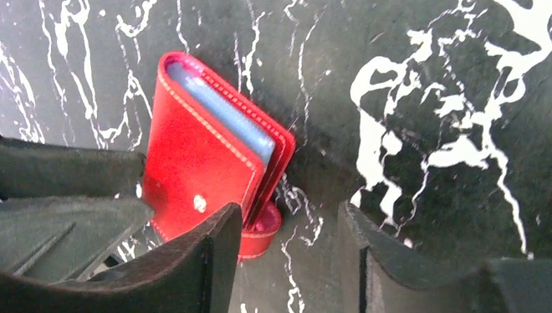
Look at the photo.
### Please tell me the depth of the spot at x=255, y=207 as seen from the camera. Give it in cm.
16.5cm

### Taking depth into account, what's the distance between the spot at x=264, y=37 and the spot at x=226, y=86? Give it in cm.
2.9cm

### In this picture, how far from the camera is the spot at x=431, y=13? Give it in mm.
108mm

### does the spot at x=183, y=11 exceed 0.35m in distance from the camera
nope

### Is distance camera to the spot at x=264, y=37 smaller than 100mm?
nope

